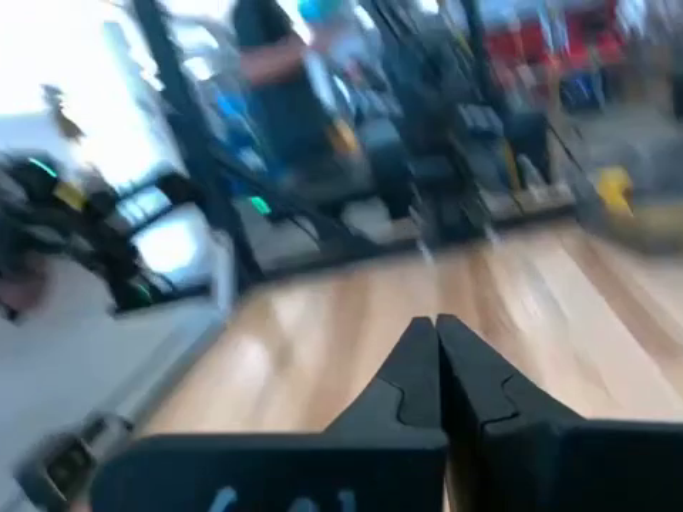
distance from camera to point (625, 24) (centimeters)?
299.9 cm

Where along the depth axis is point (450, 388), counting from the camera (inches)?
3.2 in

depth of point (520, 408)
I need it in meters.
0.062 m

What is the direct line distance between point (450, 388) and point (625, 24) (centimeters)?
384.9 cm

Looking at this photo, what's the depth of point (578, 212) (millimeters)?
637 mm

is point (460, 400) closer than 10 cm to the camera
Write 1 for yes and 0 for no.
1

